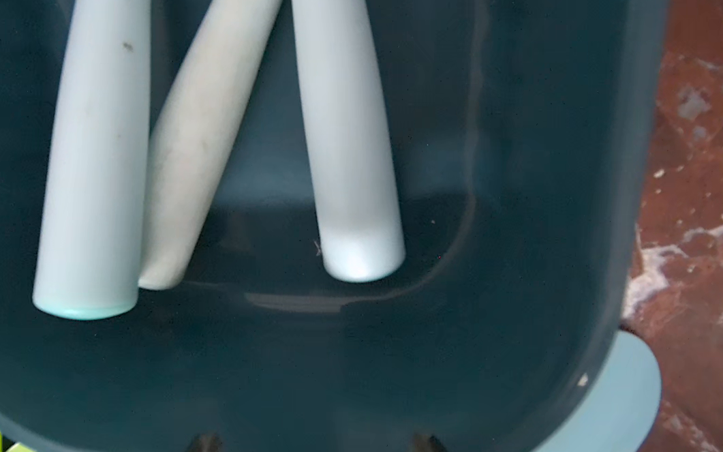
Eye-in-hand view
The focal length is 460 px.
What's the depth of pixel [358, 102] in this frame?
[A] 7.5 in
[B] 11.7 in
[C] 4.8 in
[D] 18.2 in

C

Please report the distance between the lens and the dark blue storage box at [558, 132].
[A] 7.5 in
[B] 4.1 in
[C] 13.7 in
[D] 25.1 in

B

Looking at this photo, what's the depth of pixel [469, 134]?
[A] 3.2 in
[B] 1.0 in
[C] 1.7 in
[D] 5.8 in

D

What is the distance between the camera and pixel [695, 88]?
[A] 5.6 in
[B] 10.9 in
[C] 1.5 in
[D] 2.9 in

A

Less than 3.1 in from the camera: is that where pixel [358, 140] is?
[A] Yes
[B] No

B

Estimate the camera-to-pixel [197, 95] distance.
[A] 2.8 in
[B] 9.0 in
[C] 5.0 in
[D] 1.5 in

C

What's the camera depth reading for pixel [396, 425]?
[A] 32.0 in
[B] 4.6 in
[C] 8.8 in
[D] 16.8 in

B

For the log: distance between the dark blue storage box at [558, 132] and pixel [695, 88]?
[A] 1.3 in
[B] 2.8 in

B

